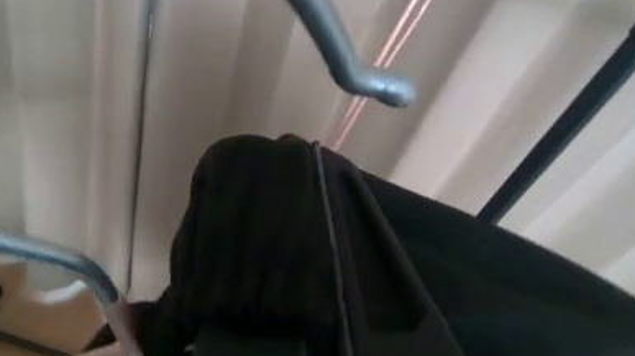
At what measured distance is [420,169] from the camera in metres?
0.823

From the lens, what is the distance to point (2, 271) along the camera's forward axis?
1.250 meters

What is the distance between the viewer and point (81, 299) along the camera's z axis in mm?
1291

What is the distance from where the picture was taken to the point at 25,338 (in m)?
1.175

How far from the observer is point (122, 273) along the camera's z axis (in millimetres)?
1172

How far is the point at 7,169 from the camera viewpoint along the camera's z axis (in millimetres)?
906
